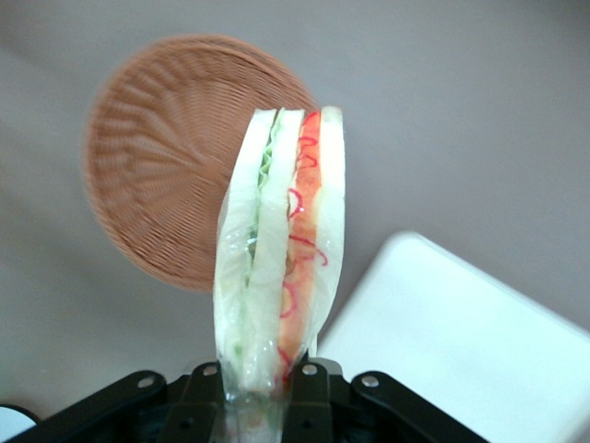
[INFO] point-to-point distance the spot at [172, 222]–the spot at [405, 162] (millimetres): 307
[INFO] how much farther the spot at [271, 147] is than the sandwich near [281, 268] (millimetres): 29
[INFO] the spot at [233, 286] camera depth (millimetres): 127
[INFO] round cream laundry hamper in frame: NO.
[INFO] the spot at [342, 184]-the basket near [174, 157] closer to camera: spot at [342, 184]
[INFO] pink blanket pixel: No pink blanket in this image.
